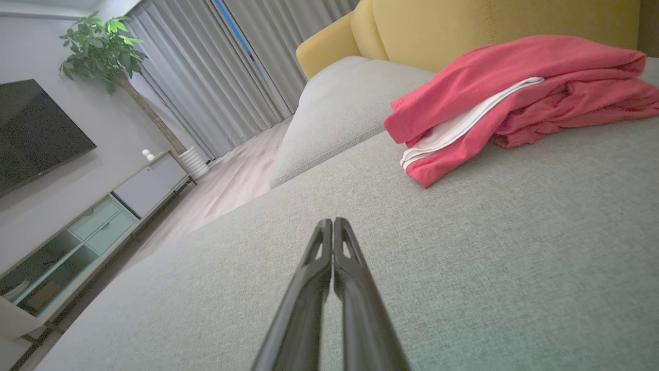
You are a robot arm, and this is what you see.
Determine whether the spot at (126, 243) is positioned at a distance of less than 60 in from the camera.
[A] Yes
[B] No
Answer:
B
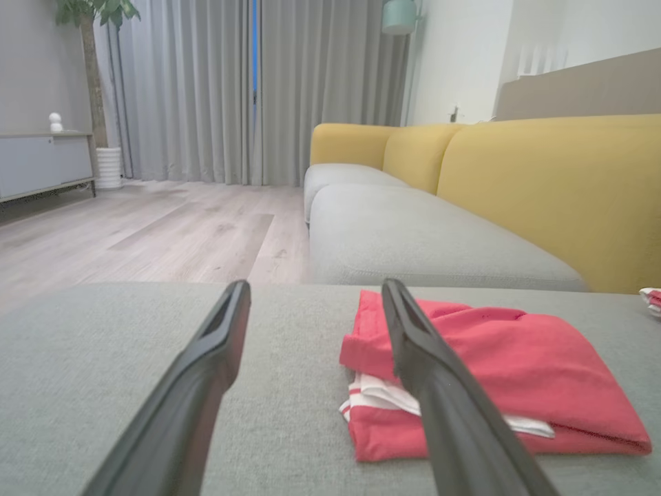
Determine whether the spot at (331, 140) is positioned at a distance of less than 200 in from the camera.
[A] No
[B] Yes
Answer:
B
